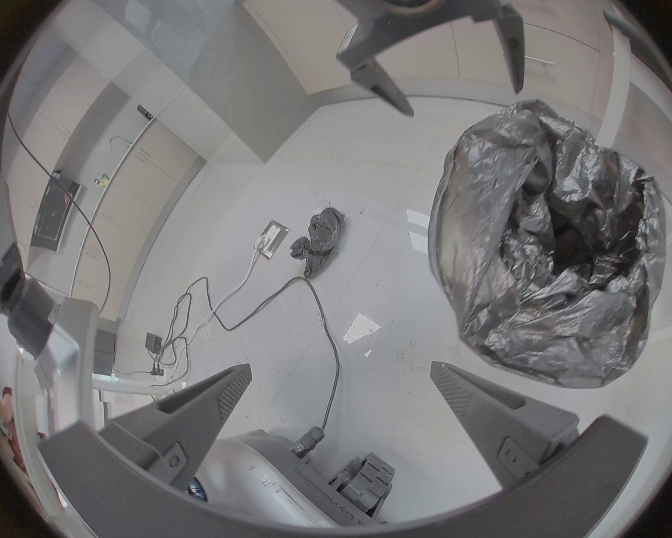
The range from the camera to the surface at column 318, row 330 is 0.421 m.
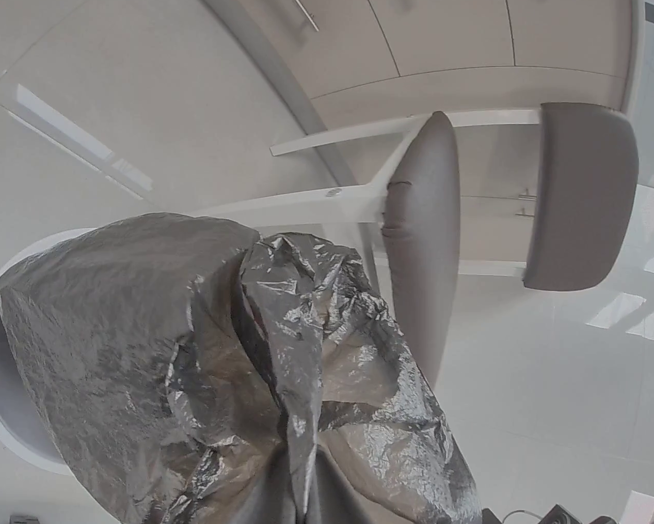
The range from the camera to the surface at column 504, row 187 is 0.648 m.
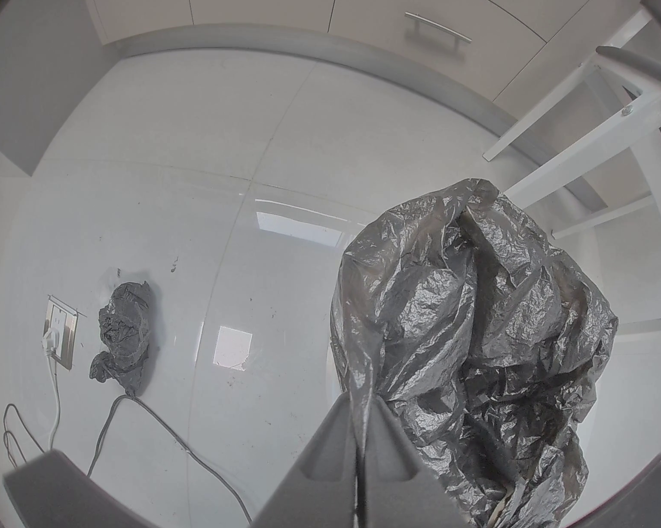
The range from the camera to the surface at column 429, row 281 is 0.089 m.
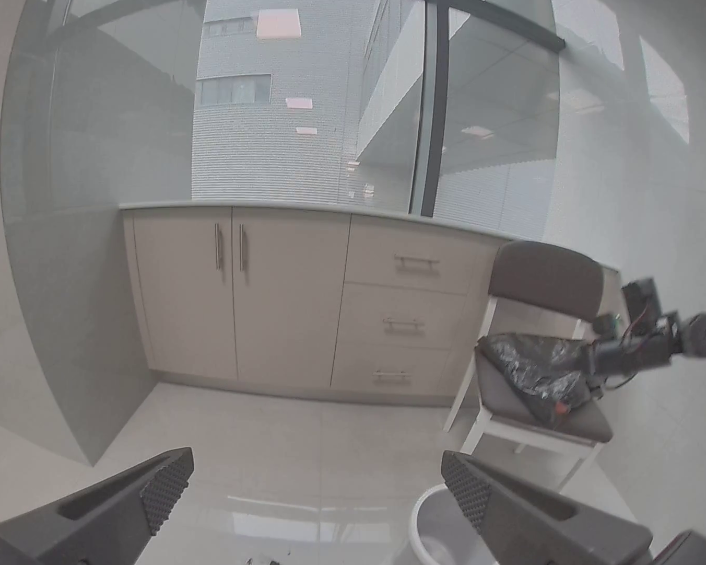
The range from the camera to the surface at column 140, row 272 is 0.794 m.
